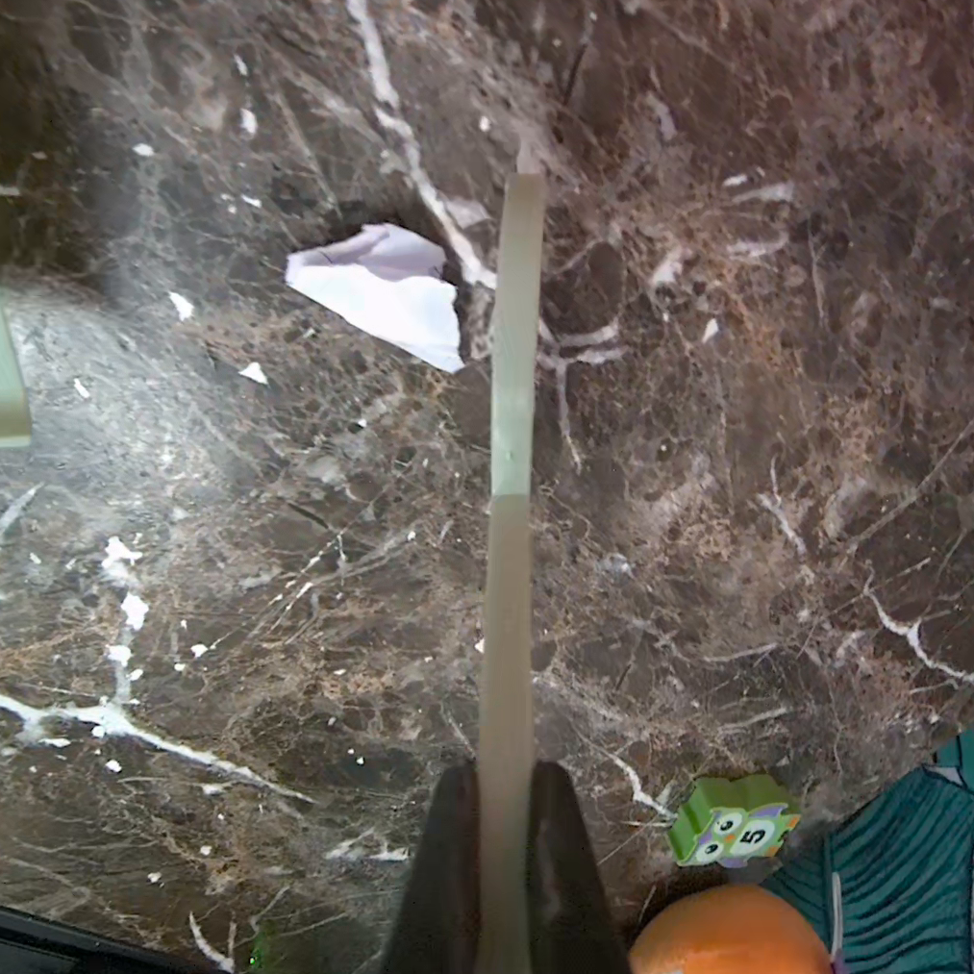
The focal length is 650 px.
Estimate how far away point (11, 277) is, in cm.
18.3
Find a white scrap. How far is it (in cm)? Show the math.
Pixel: (384, 288)
Edge pixels: (364, 332), (417, 232)
Size in the image = sqrt((417 - 364)**2 + (332 - 232)**2) = 113 px
True size ~ 3.5 cm
Depth = focal length * true size / size in the image = 650 * 3.5 / 113 = 20.1 cm
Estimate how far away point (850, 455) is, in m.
0.29
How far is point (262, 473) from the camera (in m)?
0.23
